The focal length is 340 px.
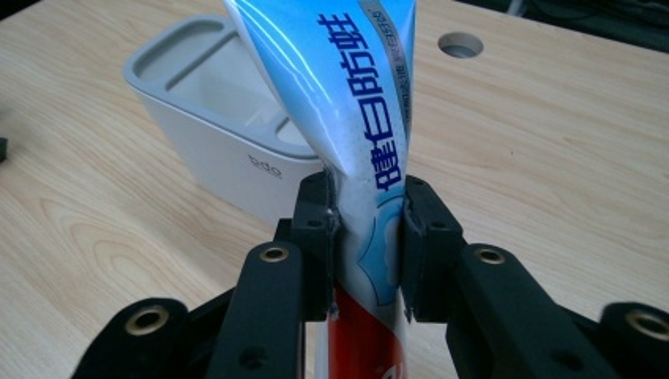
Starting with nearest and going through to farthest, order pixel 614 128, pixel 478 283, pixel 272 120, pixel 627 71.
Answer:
1. pixel 478 283
2. pixel 272 120
3. pixel 614 128
4. pixel 627 71

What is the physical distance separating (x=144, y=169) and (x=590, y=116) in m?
0.41

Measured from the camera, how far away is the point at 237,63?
0.23 meters

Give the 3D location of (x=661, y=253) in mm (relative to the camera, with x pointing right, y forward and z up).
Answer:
(230, 239, -45)

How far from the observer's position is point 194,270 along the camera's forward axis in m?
0.25

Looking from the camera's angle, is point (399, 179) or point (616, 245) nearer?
point (399, 179)

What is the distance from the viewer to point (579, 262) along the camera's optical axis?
0.24 meters

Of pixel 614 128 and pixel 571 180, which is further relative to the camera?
pixel 614 128

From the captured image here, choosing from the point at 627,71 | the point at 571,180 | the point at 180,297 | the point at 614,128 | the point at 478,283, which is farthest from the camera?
the point at 627,71

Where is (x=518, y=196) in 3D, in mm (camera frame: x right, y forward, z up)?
(145, 269, -6)

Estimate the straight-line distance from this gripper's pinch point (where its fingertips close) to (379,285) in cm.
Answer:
3.1

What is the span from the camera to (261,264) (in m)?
0.07

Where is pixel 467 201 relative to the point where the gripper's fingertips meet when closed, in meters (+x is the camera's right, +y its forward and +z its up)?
(0.096, 0.157, -0.003)

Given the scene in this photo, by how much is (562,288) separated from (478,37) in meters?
0.29

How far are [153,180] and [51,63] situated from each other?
0.805ft

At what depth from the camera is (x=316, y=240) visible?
77 mm

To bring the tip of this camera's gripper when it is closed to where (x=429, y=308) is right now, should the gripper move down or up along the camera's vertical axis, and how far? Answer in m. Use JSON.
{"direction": "down", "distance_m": 0.021}

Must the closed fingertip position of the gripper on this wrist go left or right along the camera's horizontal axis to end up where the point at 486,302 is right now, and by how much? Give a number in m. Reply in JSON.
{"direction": "right", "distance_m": 0.018}

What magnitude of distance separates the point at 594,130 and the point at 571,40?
13.8 cm

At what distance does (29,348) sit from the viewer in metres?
0.22

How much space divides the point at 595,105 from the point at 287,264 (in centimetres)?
37.1

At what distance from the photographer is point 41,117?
349 millimetres

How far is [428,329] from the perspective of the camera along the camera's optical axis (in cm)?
21.9

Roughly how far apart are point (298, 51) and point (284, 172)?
9.8cm

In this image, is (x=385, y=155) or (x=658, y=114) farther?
(x=658, y=114)

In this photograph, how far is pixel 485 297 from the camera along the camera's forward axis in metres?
0.06

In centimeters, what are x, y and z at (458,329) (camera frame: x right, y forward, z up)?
(2.7, 7.3, -3.0)
